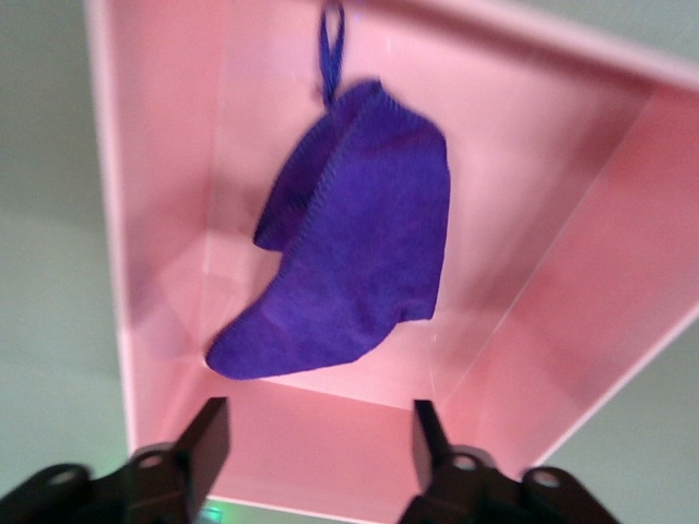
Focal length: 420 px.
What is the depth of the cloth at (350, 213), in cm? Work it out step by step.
Physical size ~ 11.1 cm
Endpoints: (272, 187), (445, 245)
Size in pixels = sqrt((445 - 272)**2 + (245 - 187)**2) = 182 px
Distance from the camera = focal length * physical size / size in pixels = 420 * 11.1 / 182 = 25.6 cm
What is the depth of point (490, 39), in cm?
20.7
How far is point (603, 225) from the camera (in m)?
0.233
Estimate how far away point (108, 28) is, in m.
0.120
